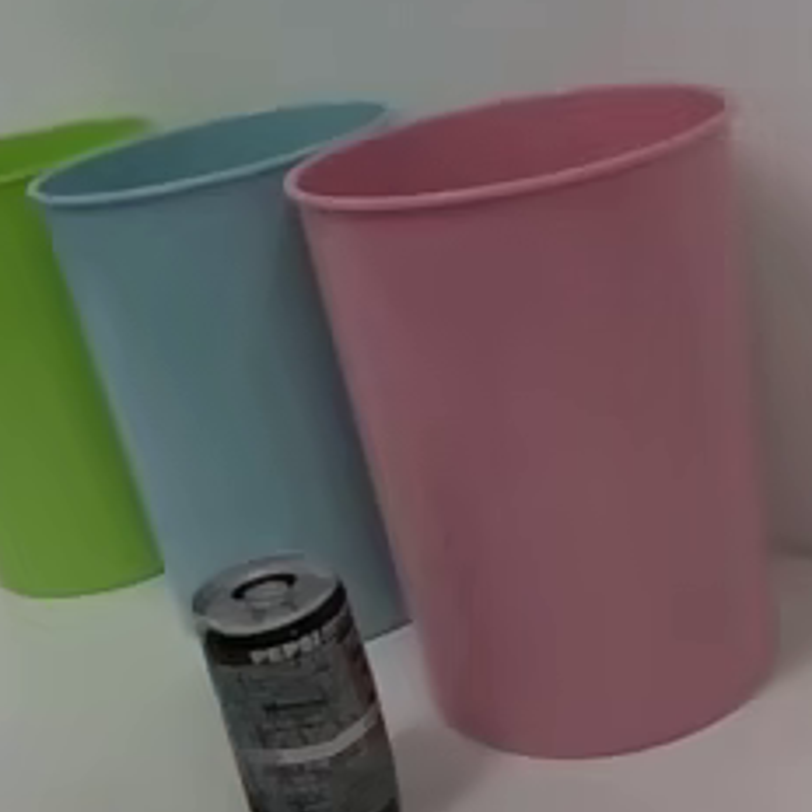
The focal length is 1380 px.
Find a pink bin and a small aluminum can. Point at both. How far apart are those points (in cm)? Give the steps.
Pink bin: at (561, 407), depth: about 46.2 cm
Small aluminum can: at (299, 712), depth: about 46.6 cm
Gap across the image: about 13.5 cm
Depth gap = 46.6 - 46.2 = 0.4 cm
Straight-line distance = sqrt(gap across the image^2 + depth gap^2) = sqrt(13.5^2 + 0.4^2) = 13.5 cm
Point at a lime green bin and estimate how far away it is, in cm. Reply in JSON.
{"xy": [1, 348], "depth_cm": 67.4}
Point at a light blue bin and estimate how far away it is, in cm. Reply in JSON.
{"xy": [225, 358], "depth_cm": 57.0}
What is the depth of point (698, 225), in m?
0.459
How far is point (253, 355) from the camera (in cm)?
57.0
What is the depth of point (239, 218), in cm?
54.5
